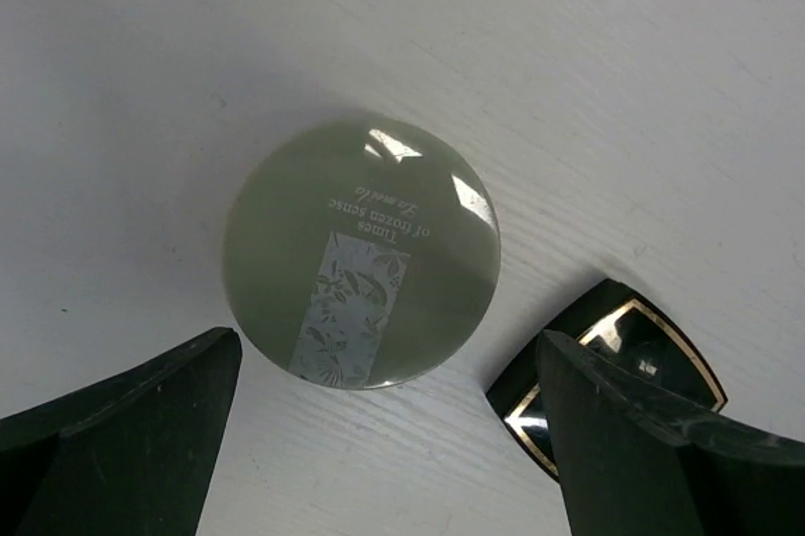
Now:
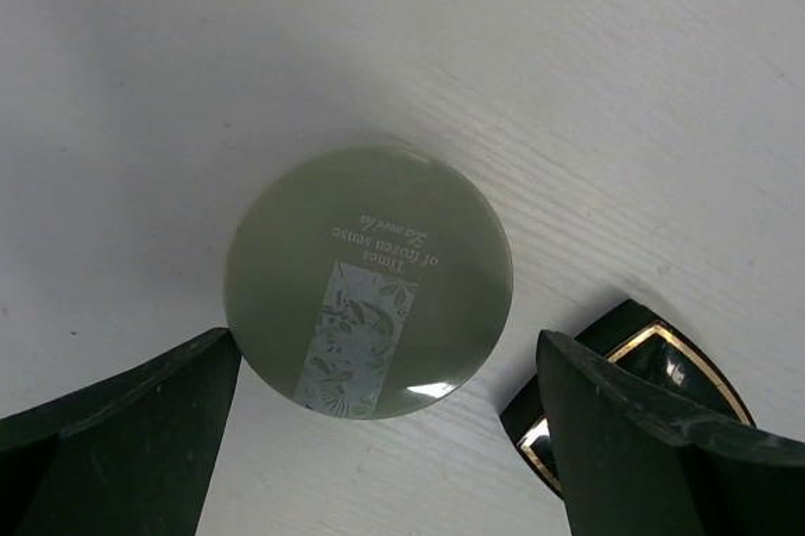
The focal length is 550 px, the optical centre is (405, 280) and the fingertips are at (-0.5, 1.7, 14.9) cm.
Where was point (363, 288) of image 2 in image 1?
[358, 258]
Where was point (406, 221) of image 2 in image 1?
[399, 193]
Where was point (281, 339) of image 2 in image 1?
[277, 309]
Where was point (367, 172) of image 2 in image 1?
[362, 144]
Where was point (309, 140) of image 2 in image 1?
[302, 120]
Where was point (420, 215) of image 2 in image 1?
[412, 187]
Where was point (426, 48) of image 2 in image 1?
[415, 33]
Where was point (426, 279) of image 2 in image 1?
[418, 250]
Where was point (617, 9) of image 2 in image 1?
[594, 1]
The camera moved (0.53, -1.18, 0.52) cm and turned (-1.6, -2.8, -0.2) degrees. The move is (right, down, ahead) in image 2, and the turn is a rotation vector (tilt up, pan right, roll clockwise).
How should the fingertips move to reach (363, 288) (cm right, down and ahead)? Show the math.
In image 1: (358, 258)
Lens distortion: small
Corrected for the turn = (358, 258) rotated by (1.6, 2.8, 0.2) degrees = (385, 243)
Shift in y = 243 − 288 = -45 px
Pixels from centre = 243 − 280 = -37 px
Depth = (focal length × move down − pixels from centre × move ahead) ÷ shift = (550 × (-1.18) − (-37) × 0.52) ÷ (-45) = (-649 − (-19.24)) ÷ (-45) = -629.76 ÷ (-45) = 14.0 cm
Right of the camera = (x − centre x) × depth ÷ focal length = (363 − 405) × 14.0 ÷ 550 = -1.1 cm
Down from the camera = (y − centre y) × depth ÷ focal length = (288 − 280) × 14.0 ÷ 550 = 0.2 cm
From the fingertips = (right, down, depth) − fingertips = (-1.1, 0.2, 14.0) − (-0.5, 1.7, 14.9) = (-0.6, -1.5, -0.9) cm
Would the fingertips close on that exact spot? maybe
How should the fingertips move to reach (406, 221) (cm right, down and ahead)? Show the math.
In image 1: (399, 193)
Lens distortion: small
Corrected for the turn = (399, 193) rotated by (1.6, 2.8, 0.2) degrees = (426, 177)
Shift in y = 177 − 221 = -44 px
Pixels from centre = 177 − 280 = -103 px
Depth = (focal length × move down − pixels from centre × move ahead) ÷ shift = (550 × (-1.18) − (-103) × 0.52) ÷ (-44) = (-649 − (-53.56)) ÷ (-44) = -595.44 ÷ (-44) = 13.5 cm
Right of the camera = (x − centre x) × depth ÷ focal length = (406 − 405) × 13.5 ÷ 550 = 0.0 cm
Down from the camera = (y − centre y) × depth ÷ focal length = (221 − 280) × 13.5 ÷ 550 = -1.4 cm
From the fingertips = (right, down, depth) − fingertips = (0.0, -1.4, 13.5) − (-0.5, 1.7, 14.9) = (0.5, -3.1, -1.4) cm
Would the fingertips close on that exact spot? no
